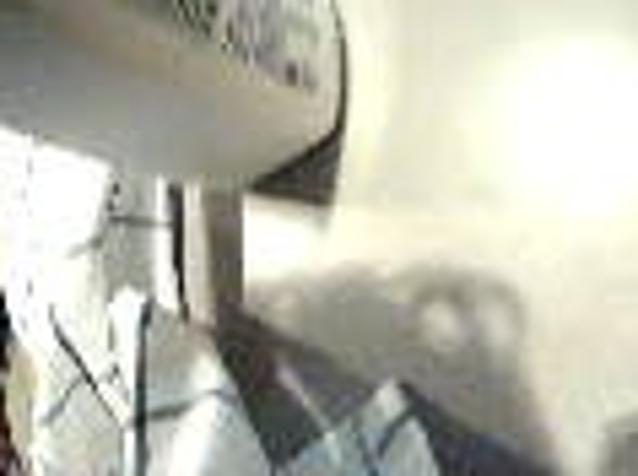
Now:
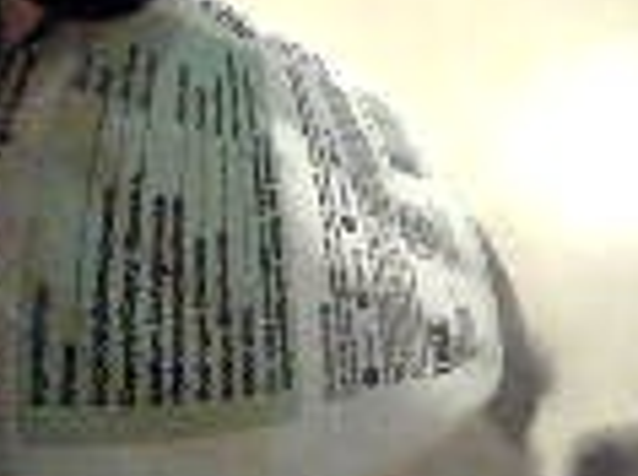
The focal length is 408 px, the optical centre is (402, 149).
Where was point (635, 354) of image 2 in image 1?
[439, 66]
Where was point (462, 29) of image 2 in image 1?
out of view
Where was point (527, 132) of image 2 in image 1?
out of view
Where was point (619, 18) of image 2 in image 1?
out of view
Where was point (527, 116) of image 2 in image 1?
out of view
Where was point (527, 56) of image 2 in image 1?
out of view
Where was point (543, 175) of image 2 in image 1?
out of view
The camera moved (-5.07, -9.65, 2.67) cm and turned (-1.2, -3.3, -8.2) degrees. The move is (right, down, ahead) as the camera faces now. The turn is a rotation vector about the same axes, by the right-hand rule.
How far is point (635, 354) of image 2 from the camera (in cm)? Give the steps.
Same point in image 1: (439, 66)
Lens distortion: too large to triangulate
Depth by eye ≈ 11.3 cm
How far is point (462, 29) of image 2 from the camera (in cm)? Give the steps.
Same point in image 1: out of view, so can't triangulate
Depth by eye ≈ 19.3 cm
